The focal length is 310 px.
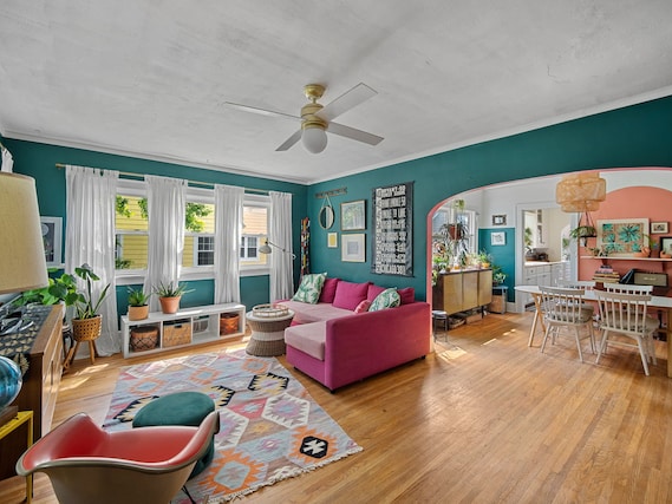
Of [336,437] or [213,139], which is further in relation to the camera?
[213,139]

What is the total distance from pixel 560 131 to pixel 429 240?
1.80 m

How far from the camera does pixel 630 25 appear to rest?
1.71m

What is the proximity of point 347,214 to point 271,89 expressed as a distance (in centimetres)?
300

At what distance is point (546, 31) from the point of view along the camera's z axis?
1772 mm

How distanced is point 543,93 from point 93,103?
3842 millimetres

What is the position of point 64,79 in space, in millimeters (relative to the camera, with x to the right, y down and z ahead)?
(-2060, -1309, 2377)

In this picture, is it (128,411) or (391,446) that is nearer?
(391,446)

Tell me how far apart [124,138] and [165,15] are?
8.41ft

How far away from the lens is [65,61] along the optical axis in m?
2.14

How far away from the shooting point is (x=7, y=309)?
2670 millimetres

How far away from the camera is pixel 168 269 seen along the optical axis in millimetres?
4478

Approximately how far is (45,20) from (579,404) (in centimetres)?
471

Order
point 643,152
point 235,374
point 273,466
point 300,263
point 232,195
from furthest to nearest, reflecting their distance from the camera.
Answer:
point 300,263, point 232,195, point 235,374, point 643,152, point 273,466

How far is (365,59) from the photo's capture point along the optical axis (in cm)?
204

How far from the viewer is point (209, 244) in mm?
5045

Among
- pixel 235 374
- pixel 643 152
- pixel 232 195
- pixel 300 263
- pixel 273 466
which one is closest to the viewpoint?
pixel 273 466

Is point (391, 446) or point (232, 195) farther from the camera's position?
point (232, 195)

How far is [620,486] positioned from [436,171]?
330cm

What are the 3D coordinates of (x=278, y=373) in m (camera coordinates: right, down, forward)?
(-0.63, 1.34, 3.41)

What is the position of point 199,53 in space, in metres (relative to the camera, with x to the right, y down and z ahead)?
(-0.89, -1.29, 2.03)

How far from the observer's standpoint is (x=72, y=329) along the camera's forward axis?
11.8 feet

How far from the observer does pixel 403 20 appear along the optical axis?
5.56 feet
